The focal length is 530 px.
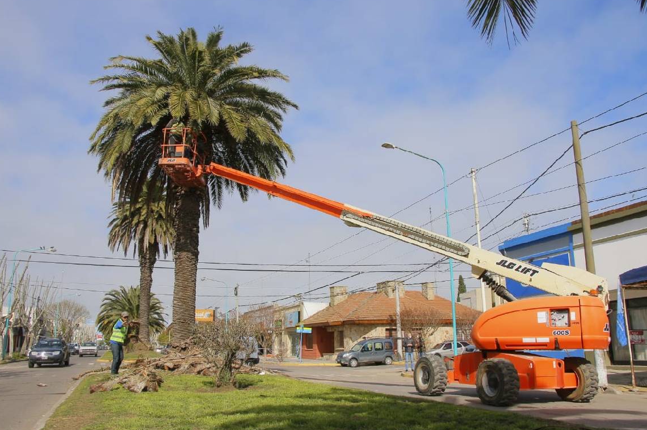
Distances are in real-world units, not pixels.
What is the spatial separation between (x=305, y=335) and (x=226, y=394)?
42.2 meters

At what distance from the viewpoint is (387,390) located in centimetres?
1495

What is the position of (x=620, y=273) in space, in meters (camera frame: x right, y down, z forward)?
(10.39, 2.05, 18.74)

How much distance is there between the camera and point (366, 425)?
7809 mm

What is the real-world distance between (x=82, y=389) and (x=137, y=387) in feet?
7.58

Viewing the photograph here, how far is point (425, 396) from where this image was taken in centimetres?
1263

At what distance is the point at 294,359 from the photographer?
163 feet

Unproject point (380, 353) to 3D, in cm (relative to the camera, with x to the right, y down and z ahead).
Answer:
(399, 974, 3727)

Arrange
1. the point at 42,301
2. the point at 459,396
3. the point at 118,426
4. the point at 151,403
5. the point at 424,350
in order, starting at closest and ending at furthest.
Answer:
the point at 118,426, the point at 151,403, the point at 459,396, the point at 424,350, the point at 42,301

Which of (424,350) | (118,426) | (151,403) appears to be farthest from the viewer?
(424,350)

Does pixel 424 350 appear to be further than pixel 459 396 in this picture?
Yes

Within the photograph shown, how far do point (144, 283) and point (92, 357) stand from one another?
2249 cm

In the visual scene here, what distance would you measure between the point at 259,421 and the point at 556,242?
17655 mm

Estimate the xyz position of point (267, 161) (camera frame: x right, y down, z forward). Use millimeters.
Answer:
(-2185, -2103, 20755)

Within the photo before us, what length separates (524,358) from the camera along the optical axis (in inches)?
437

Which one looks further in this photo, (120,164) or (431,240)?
(120,164)

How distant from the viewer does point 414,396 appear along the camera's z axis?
12.4 metres

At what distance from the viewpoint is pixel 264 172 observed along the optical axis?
21.8 metres

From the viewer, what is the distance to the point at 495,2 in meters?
5.43

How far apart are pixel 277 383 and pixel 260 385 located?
2.34ft

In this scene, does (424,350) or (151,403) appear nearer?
(151,403)

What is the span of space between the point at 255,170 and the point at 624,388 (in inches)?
586

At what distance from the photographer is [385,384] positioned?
1768 cm
